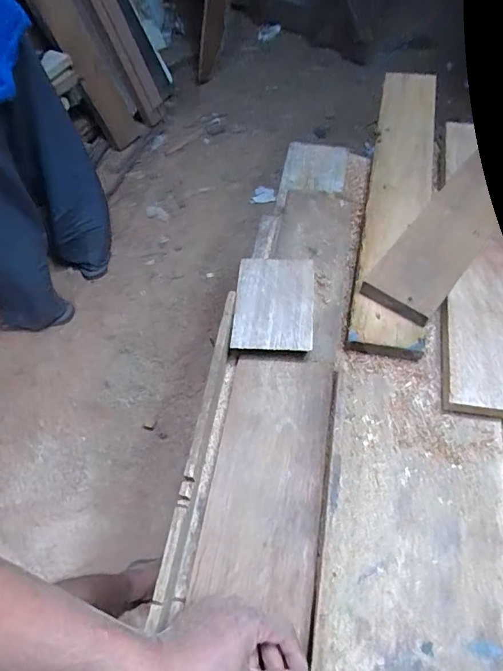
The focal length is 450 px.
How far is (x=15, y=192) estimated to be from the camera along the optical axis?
1165 mm

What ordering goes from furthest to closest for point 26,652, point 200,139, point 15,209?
point 200,139 > point 15,209 > point 26,652

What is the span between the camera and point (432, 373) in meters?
0.64

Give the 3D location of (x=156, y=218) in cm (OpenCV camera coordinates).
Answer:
(-34.9, -43.1, 165.5)

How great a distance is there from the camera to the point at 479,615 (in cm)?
48.9

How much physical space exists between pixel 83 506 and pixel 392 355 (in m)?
0.90

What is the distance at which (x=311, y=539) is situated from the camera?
0.48 meters

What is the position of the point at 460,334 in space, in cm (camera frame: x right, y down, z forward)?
(30.1, -0.2, 64.8)

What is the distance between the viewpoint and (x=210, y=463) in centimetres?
54.1

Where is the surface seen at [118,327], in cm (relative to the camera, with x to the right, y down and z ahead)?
(-42.2, -2.4, 142.4)

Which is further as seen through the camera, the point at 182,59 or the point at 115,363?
the point at 182,59

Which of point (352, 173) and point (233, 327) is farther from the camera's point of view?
point (352, 173)

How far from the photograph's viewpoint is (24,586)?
0.32 metres

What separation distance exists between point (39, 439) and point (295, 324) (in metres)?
0.96

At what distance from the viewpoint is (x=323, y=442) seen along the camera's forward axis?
1.739 ft

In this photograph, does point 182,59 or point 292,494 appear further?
point 182,59

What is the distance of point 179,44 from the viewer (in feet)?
7.85

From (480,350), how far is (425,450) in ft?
0.55

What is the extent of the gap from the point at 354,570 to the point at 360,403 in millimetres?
210

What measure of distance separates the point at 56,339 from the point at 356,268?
1.06 meters

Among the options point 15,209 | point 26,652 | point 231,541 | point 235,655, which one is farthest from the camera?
point 15,209

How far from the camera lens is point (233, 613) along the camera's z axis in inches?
15.25

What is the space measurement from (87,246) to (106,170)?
1.618ft
